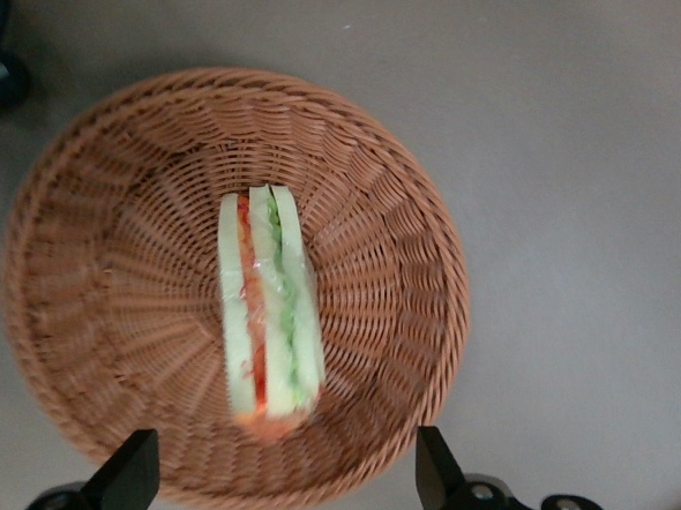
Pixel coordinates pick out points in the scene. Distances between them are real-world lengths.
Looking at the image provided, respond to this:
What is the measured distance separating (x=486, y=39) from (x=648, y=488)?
37.7cm

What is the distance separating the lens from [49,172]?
0.846ft

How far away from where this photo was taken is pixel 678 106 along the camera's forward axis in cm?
30.2

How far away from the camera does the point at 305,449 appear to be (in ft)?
1.047

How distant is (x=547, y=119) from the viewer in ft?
0.999

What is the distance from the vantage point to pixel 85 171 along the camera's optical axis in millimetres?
270

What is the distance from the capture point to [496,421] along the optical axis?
35.0cm

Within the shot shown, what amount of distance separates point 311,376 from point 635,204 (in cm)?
26.4

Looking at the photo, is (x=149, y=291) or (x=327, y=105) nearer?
(x=327, y=105)

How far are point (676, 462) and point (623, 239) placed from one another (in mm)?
196

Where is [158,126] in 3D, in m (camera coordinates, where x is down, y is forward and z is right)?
(-0.076, 0.267, -0.108)

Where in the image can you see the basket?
[105,263]

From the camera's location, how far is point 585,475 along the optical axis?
1.179 feet

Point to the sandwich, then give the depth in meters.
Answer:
(266, 315), 0.223 meters

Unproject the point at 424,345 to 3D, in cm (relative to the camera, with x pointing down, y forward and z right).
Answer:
(6.2, 30.2, 5.7)

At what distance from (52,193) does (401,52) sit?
0.234 meters

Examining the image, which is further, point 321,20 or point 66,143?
point 321,20

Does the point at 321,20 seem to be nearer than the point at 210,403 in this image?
Yes

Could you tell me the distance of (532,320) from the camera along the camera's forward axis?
33.3 cm
